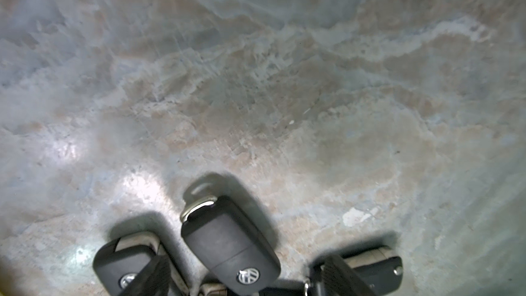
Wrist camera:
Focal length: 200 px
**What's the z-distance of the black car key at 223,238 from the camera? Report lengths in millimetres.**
Looks like 107 mm.

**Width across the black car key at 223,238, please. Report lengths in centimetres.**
It's about 3.4 cm across.

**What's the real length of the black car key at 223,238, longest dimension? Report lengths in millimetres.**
Probably 66 mm.

